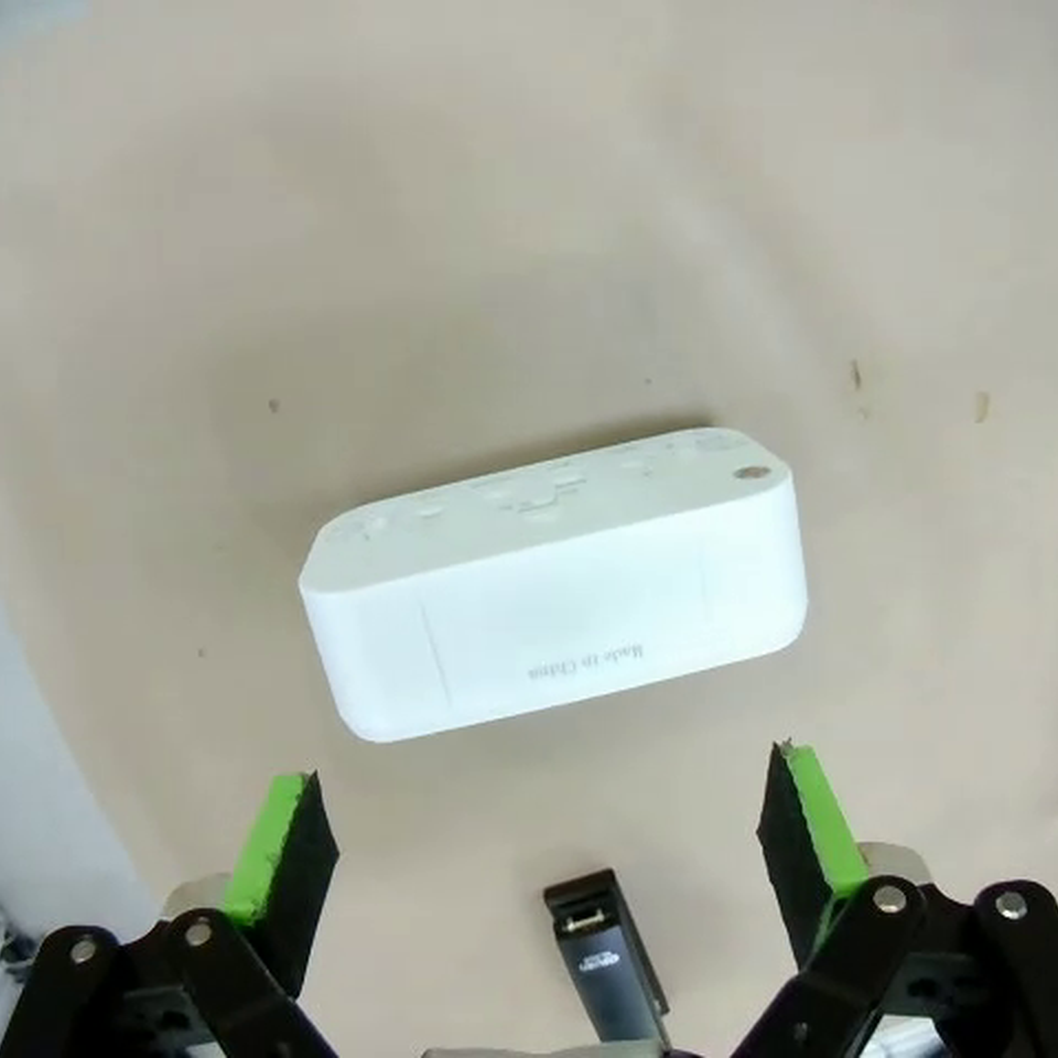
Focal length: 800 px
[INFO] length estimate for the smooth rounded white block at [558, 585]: 5.1 in.
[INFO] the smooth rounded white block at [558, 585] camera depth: 7.7 in.
